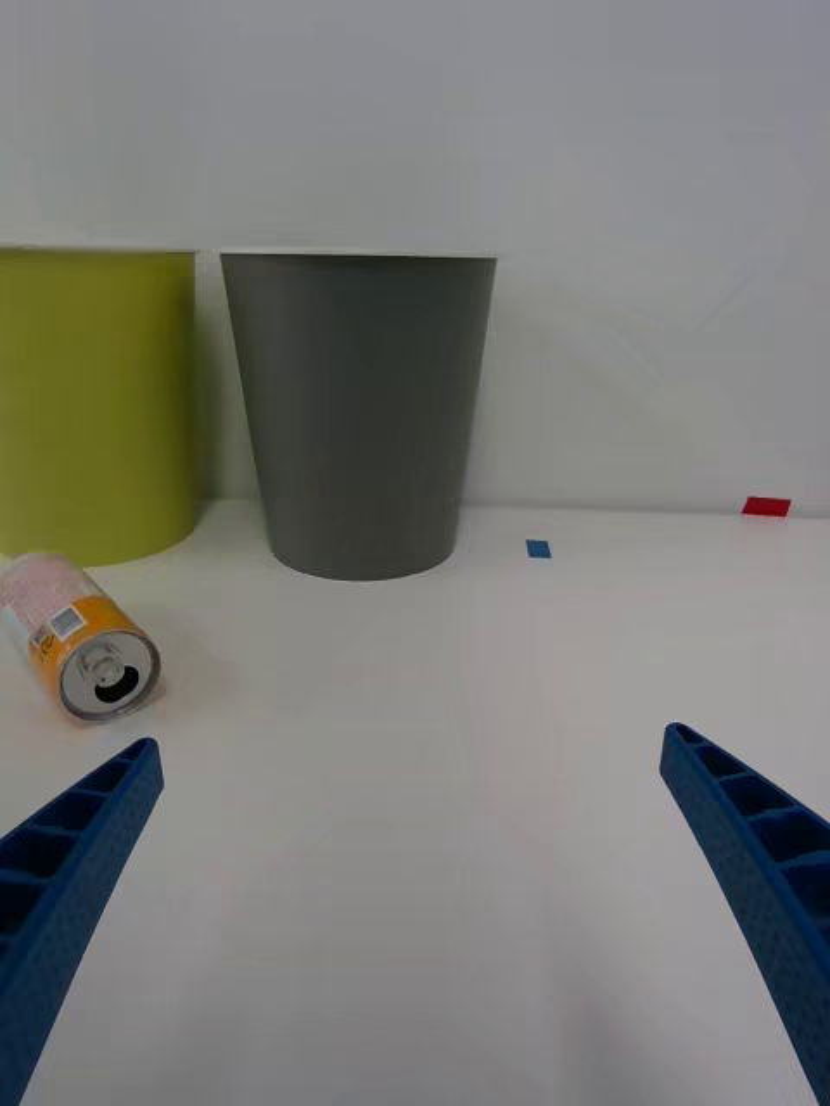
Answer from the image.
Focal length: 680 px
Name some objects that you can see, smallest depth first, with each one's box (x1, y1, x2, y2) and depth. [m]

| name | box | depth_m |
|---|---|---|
| orange soda can | [0, 553, 161, 722] | 0.332 |
| gray trash bin | [221, 252, 496, 581] | 0.438 |
| yellow-green bin | [0, 249, 195, 565] | 0.473 |
| blue tape piece | [526, 539, 552, 560] | 0.577 |
| red tape piece | [742, 496, 792, 517] | 0.672 |

